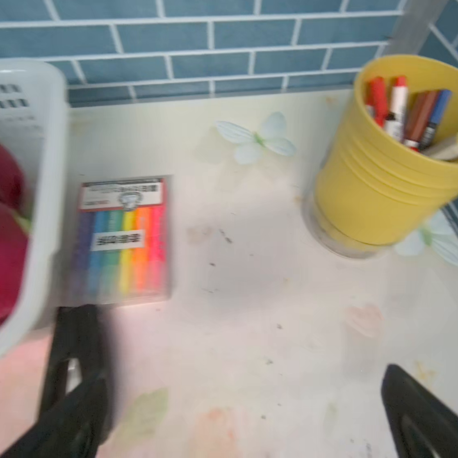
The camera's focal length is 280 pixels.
**Question:** Is the white basket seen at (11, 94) right of the gripper or left of it? Tell me briefly.
**Answer:** Looks like left.

**Question:** From the jaws, how far left or right is the highlighter pack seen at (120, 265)? Tell me briefly.
**Answer:** Roughly 123 mm left for the highlighter pack.

**Question:** State the up/down offset of the white basket from the gripper's pointing line in the end effector's frame. Tell me briefly.
**Answer:** Roughly 70 mm up.

**Question:** What's the approach distance from the fingertips to the highlighter pack? Tell me briefly.
**Answer:** 172 mm in the pointing direction.

